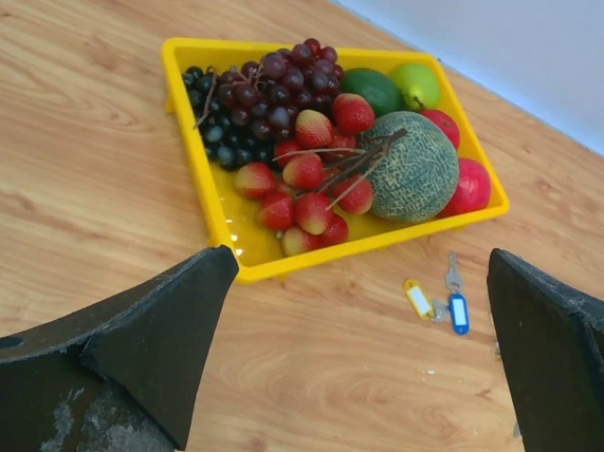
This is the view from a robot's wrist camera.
1. Looking at the image, how far left or right of the fingertips is the yellow tray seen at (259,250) in millimeters? Just the number. Count right as positive.
-96
2. Does the melon appear on the left or right relative to the tool tip?
right
3. Can you see if the blue tag is left of the fingertips?
no
